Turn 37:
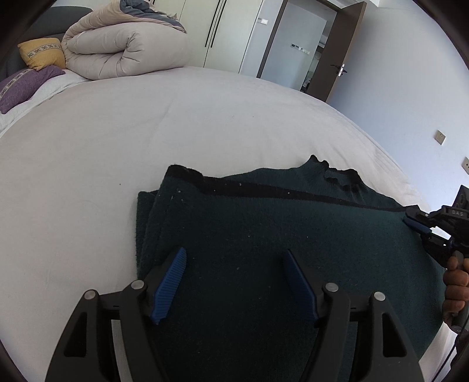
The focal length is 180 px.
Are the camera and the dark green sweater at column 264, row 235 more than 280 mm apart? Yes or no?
no
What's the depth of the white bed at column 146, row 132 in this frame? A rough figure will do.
208 mm
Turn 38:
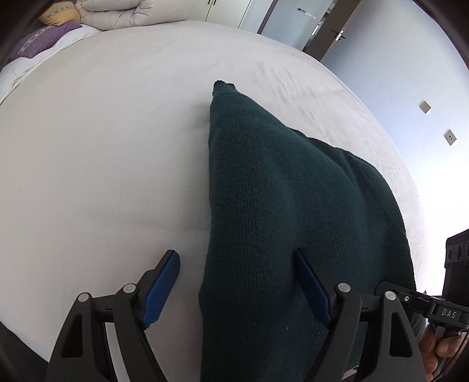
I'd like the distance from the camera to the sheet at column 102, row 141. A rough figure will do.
132 mm
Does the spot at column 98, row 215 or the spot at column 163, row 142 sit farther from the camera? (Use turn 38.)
the spot at column 163, row 142
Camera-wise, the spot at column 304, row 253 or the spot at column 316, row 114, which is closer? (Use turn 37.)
the spot at column 304, row 253
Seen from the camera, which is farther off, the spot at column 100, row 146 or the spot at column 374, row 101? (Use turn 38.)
the spot at column 374, row 101
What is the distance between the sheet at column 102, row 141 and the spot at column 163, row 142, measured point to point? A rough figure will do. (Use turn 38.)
65 mm
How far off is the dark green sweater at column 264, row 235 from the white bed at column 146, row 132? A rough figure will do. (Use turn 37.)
198 mm
